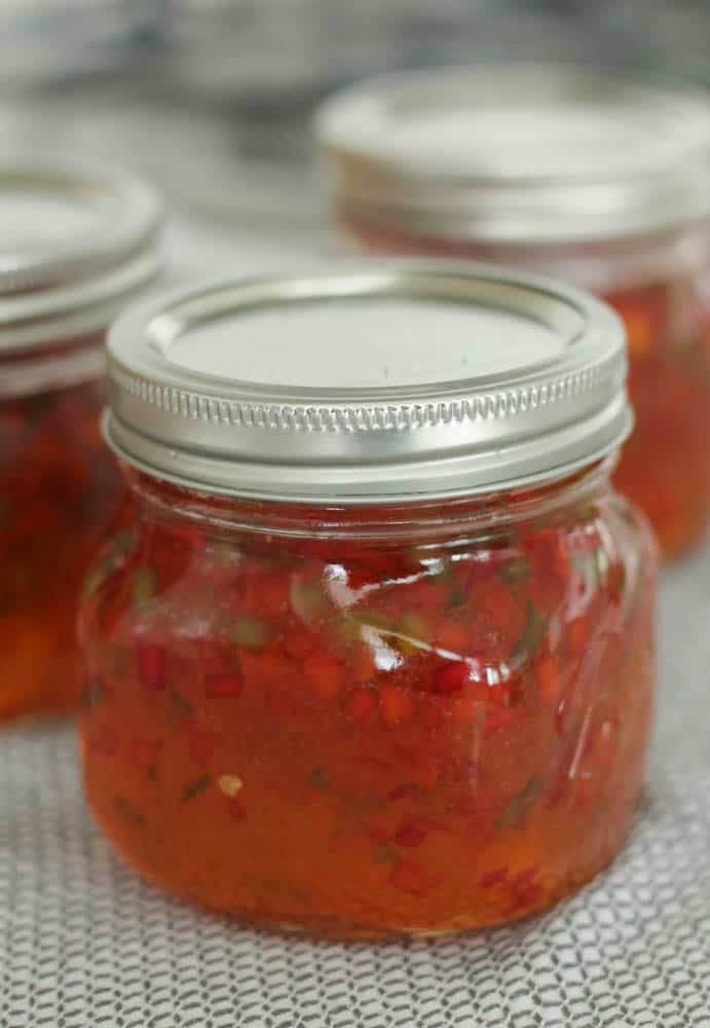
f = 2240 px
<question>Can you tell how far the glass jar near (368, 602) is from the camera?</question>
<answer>29.8cm</answer>
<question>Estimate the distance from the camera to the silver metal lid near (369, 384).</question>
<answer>30.5cm</answer>
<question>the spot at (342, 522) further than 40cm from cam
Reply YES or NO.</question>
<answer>NO</answer>
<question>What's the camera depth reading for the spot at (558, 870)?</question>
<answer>31.6cm</answer>
